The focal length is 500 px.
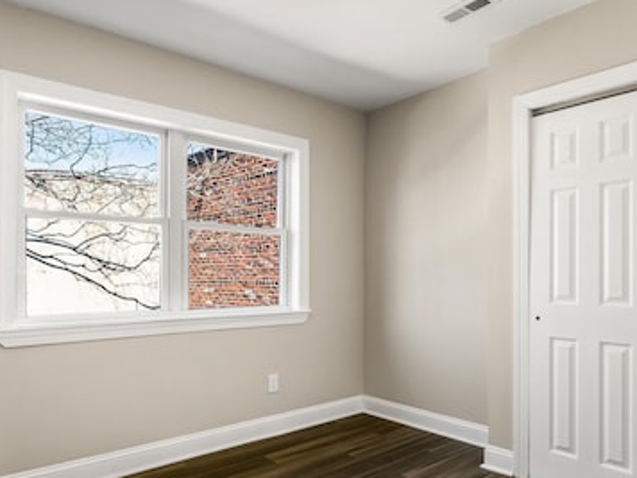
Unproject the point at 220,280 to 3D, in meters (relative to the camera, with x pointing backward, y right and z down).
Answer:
(-3.63, -0.70, 0.31)

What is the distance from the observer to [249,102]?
3720 millimetres

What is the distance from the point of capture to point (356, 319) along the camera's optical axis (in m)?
4.34

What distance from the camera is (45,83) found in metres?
2.86

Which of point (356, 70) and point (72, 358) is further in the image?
point (356, 70)

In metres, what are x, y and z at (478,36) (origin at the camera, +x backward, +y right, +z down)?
(-3.10, 0.97, -1.22)

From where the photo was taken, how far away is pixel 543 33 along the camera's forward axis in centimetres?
292

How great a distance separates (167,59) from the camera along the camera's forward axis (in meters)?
3.33

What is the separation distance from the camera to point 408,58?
341 centimetres

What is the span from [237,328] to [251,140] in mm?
1365

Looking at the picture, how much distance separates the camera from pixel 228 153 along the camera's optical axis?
3740 millimetres

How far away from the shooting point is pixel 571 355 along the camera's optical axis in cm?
270

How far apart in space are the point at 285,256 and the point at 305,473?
1677mm

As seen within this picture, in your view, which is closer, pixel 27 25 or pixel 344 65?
pixel 27 25

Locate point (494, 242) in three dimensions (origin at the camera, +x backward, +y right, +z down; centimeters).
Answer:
(-308, 110, 3)

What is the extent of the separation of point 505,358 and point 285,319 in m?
1.63

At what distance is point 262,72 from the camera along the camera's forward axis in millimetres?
3666

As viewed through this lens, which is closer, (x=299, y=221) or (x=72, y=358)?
(x=72, y=358)

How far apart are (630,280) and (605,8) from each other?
142cm

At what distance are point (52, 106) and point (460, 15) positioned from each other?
2365 millimetres

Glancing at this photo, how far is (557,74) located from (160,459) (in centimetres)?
328
